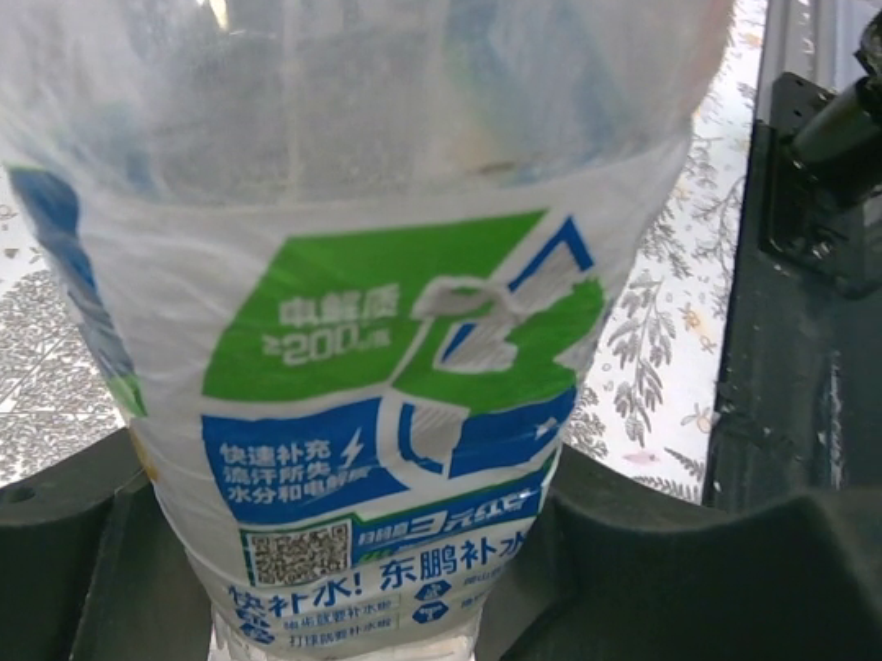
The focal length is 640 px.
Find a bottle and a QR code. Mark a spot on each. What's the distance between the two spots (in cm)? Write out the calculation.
Bottle: at (344, 161), depth ≈ 4.2 cm
QR code: at (285, 558), depth ≈ 6.7 cm
Difference in the image plane ≈ 3.7 cm
Depth difference = 6.7 - 4.2 = 2.5 cm
Distance = sqrt(difference in the image plane^2 + depth difference^2) = sqrt(3.7^2 + 2.5^2) = 4.5 cm
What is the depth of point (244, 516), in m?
0.06
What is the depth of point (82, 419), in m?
0.26
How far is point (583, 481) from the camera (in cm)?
8.3
